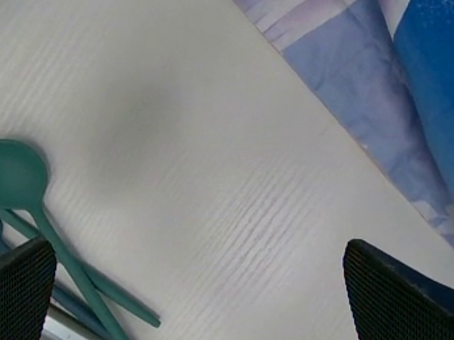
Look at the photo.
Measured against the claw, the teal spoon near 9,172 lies left.
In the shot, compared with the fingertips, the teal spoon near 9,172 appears higher.
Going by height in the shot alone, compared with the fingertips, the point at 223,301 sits lower.
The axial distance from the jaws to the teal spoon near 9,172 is 113 millimeters.
